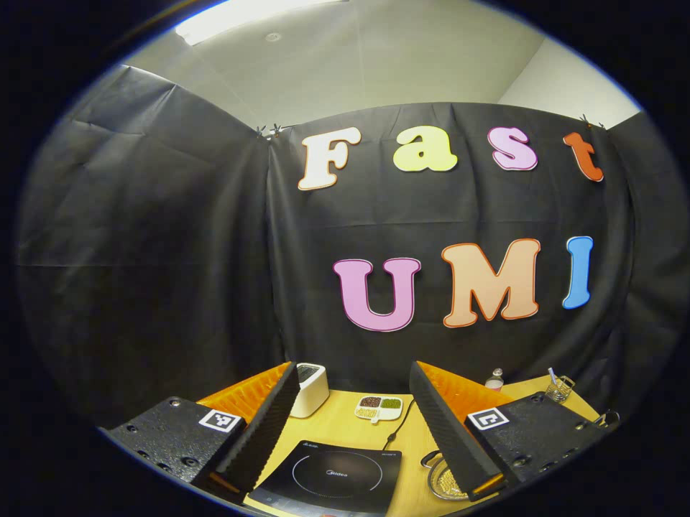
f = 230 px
the point at x=505, y=315 depth value: 0.672 m
the point at x=443, y=324 or the point at x=284, y=268 in front: the point at x=443, y=324
the point at x=210, y=245 depth value: 0.701 m
the point at x=379, y=309 depth estimate: 0.848 m
the point at x=352, y=234 distance to camera: 0.915 m
Euclidean distance the point at x=505, y=315 to the point at x=352, y=234: 0.702 m
